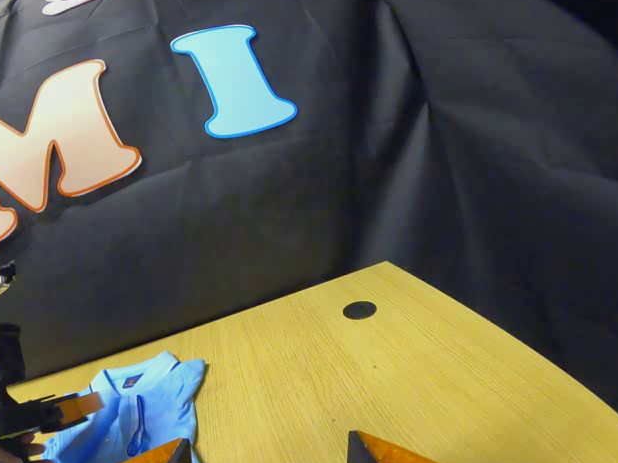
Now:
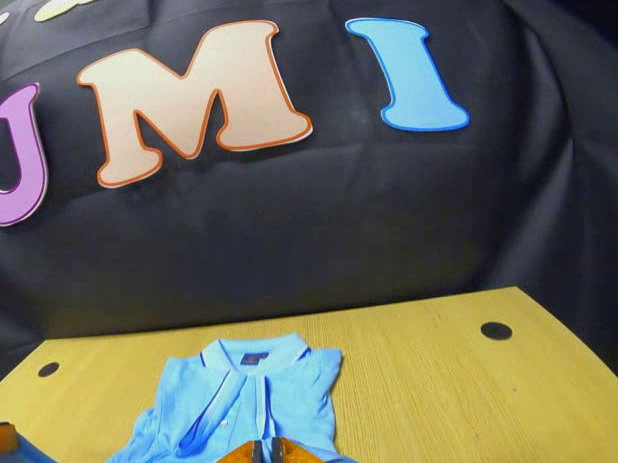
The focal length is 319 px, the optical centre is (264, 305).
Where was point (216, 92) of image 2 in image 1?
[52, 143]
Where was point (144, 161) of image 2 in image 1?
[2, 221]
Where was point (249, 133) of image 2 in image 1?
[85, 176]
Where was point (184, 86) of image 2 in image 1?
[25, 143]
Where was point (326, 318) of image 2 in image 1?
[199, 330]
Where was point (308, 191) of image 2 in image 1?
[146, 218]
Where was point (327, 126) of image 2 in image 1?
[156, 151]
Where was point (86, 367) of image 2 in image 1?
hidden
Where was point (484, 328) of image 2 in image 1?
[347, 310]
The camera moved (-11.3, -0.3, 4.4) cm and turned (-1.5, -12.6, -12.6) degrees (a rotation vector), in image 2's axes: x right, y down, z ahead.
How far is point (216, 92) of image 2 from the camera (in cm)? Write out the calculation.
In image 1: (52, 143)
Lens distortion: too large to triangulate
Estimated depth ≈ 38.5 cm
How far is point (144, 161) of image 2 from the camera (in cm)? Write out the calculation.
In image 1: (2, 221)
Lens distortion: too large to triangulate
Estimated depth ≈ 43.2 cm
